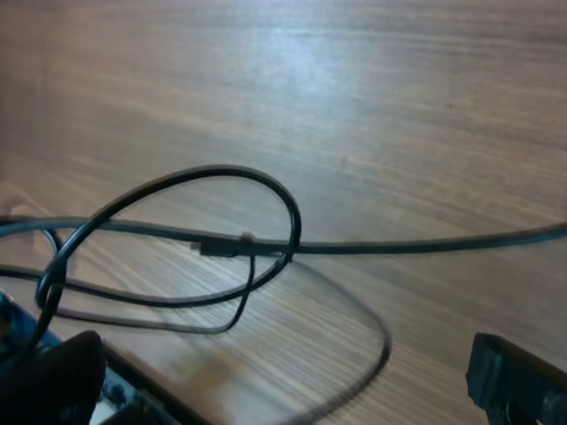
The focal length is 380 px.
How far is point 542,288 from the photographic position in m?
0.256

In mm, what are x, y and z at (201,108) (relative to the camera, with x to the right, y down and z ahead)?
(-84, -107, 393)

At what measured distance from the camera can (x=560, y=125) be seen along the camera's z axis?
235 millimetres

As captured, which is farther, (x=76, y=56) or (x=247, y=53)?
(x=76, y=56)

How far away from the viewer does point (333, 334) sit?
13.93 inches

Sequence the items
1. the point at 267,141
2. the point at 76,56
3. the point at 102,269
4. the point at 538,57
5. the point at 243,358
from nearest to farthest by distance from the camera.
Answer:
the point at 538,57, the point at 267,141, the point at 243,358, the point at 76,56, the point at 102,269

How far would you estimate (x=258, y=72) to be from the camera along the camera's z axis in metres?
0.349

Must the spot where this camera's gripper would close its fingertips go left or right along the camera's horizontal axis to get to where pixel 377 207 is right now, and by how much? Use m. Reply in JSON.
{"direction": "right", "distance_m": 0.074}

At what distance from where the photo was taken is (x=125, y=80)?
0.449 m

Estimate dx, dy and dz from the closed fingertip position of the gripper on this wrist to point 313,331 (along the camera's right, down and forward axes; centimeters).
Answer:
(2.7, 7.9, 27.1)

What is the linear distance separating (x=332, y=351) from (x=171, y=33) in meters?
0.357

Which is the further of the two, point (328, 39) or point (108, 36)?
point (108, 36)

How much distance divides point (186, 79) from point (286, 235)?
0.633 ft

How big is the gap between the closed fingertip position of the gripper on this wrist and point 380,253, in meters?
0.234

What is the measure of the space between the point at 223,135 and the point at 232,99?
36 millimetres

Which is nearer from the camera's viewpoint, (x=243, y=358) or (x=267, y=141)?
(x=267, y=141)

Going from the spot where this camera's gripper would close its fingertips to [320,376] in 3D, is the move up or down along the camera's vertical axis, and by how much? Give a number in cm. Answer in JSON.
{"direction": "down", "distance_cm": 12.4}

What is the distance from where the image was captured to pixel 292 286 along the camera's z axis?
370 millimetres

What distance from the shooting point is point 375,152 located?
0.303 meters

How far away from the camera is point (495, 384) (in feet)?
0.276

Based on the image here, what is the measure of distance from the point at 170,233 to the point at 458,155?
321 millimetres

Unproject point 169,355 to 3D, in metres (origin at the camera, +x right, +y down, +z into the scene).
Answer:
(-0.146, 0.185, 0.496)

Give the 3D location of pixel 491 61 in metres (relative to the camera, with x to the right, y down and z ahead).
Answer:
(0.139, -0.100, 0.250)

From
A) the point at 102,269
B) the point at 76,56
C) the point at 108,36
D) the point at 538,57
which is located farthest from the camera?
the point at 102,269

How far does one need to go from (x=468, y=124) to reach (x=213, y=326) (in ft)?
1.099

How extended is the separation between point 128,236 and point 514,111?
444 millimetres

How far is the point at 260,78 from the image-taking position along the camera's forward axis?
349mm
